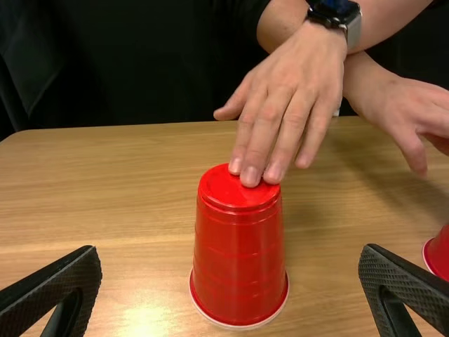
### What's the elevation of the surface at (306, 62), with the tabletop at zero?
Approx. 0.184 meters

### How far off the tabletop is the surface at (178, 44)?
Approx. 0.151 meters

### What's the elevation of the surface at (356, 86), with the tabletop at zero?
Approx. 0.146 meters

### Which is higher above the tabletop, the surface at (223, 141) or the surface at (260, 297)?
The surface at (260, 297)

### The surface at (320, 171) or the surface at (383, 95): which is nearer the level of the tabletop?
The surface at (320, 171)

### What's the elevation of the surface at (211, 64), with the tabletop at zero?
Approx. 0.109 meters

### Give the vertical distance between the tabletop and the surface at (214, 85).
Approx. 0.061 meters

